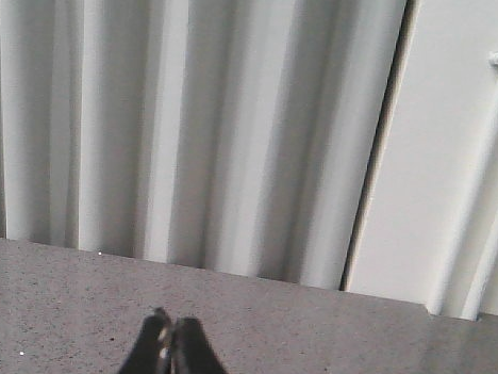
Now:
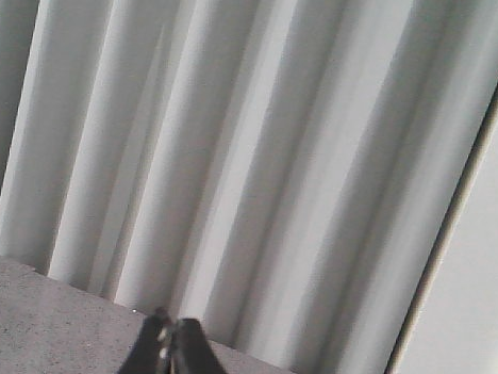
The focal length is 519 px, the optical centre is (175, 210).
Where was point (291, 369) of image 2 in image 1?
[258, 275]
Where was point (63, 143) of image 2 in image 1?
out of view
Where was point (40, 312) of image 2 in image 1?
[5, 279]
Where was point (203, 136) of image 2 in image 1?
[128, 64]
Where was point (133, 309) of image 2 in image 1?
[98, 251]
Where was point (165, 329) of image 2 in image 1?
on the gripper
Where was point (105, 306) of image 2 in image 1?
[70, 255]
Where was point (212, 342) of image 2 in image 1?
[181, 267]
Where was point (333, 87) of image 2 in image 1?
out of view
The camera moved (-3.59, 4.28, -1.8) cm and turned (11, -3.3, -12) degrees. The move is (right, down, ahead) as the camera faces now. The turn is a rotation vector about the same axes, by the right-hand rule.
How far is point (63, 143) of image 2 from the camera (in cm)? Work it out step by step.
Same point in image 1: out of view, so can't triangulate
Estimated depth ≈ 85.6 cm
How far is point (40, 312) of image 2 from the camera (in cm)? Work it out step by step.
Same point in image 1: (5, 279)
Lens distortion: small
Corrected for the turn = (5, 279) rotated by (-11, 3.3, 12) degrees = (10, 346)
Parallax in y = 346 - 312 = 34 px
Pixels from centre = 346 - 210 = 136 px
Depth = (focal length · move down - pixels from centre · move ahead) / parallax = (519 · 4.28 - 136 · (-1.8)) / 34 = (2221.32 - (-244.8)) / 34 = 2466.12 / 34 = 72.5 cm
